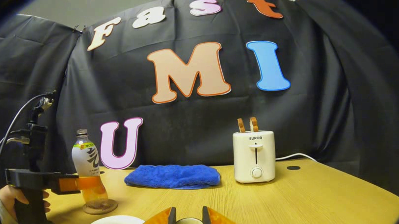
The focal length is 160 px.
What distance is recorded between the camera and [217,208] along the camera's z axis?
28.1cm

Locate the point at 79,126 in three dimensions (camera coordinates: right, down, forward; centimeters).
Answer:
(-84.1, 7.1, 87.4)

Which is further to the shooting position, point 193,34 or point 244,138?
point 193,34

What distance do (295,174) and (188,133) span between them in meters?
0.518

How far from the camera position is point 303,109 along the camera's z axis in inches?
24.88

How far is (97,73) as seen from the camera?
0.911 meters

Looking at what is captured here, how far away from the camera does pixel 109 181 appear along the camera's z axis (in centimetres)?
51.4

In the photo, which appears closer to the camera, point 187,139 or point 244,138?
point 244,138

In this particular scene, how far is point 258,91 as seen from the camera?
27.68 inches

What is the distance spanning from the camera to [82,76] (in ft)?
3.019

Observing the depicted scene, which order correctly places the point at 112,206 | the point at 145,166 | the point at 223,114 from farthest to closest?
the point at 223,114
the point at 145,166
the point at 112,206

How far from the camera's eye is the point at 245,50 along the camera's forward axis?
73.7cm

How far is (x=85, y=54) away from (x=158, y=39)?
644mm

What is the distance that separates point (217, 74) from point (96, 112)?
0.776 meters

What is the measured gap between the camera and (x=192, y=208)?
29.2 centimetres

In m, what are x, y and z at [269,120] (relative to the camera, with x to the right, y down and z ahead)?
(0.322, 0.034, 0.671)

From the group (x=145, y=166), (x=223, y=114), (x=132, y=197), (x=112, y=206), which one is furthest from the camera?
(x=223, y=114)

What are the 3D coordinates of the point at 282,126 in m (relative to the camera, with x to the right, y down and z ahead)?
(0.381, 0.060, 0.652)

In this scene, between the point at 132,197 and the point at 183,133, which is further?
the point at 183,133

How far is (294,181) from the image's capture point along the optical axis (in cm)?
37.1

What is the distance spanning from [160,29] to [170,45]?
19.0cm

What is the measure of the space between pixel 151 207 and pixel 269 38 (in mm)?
972

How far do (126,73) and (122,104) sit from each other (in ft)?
0.696
